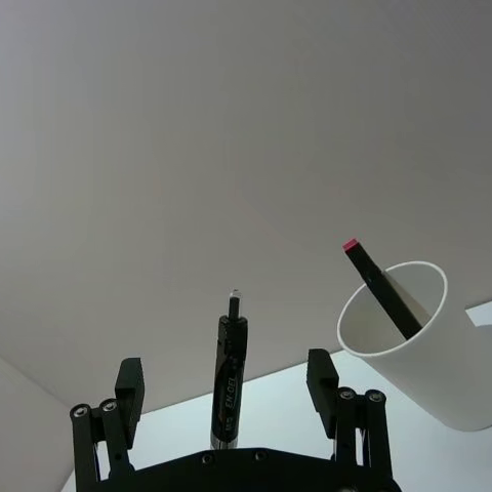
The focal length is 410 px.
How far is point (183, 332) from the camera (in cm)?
55.2
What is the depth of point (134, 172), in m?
0.417
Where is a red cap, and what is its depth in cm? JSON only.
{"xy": [351, 245], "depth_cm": 32.3}
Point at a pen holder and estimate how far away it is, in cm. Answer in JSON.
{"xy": [427, 354], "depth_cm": 25.6}
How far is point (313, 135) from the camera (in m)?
0.331
